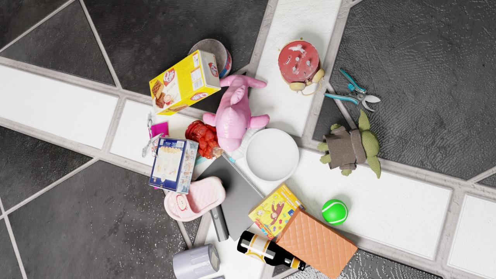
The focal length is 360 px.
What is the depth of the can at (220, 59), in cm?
106.1
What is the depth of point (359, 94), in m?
0.956
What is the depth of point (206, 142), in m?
0.965
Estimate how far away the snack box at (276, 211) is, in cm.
94.9
